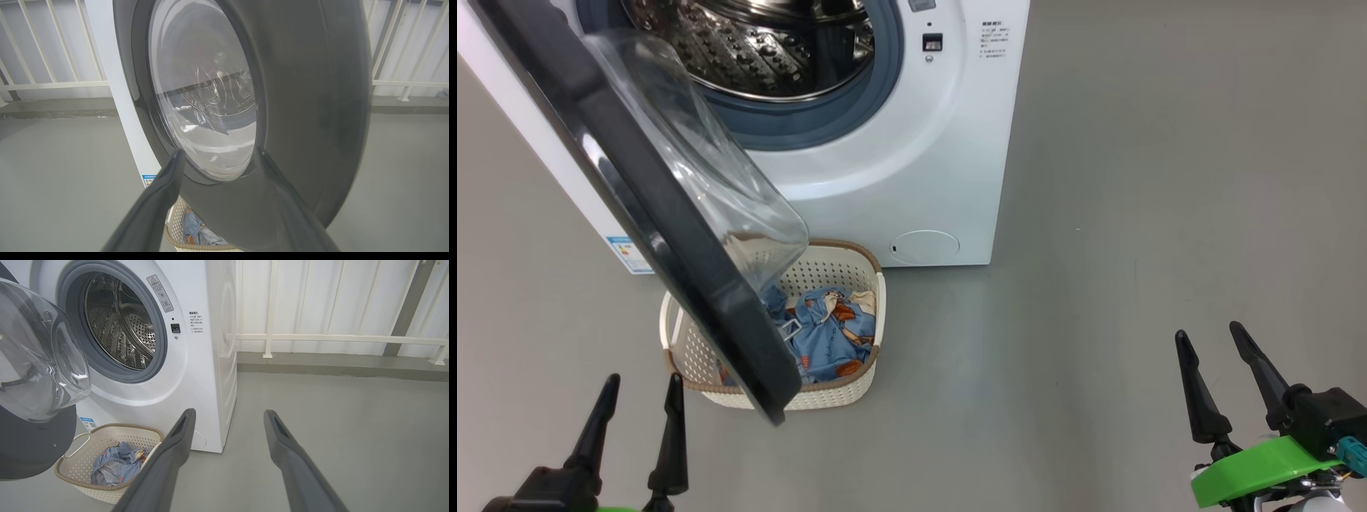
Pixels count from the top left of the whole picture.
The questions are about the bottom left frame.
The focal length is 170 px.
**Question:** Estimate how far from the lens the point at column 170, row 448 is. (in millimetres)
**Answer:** 80 mm.

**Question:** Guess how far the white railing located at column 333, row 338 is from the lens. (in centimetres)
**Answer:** 108.0 cm.

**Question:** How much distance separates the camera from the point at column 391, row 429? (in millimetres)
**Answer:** 665 mm.

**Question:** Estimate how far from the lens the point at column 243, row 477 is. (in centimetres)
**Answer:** 55.1 cm.

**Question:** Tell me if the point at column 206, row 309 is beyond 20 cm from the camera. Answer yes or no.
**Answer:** Yes.

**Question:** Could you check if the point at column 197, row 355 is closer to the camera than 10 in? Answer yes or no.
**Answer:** No.

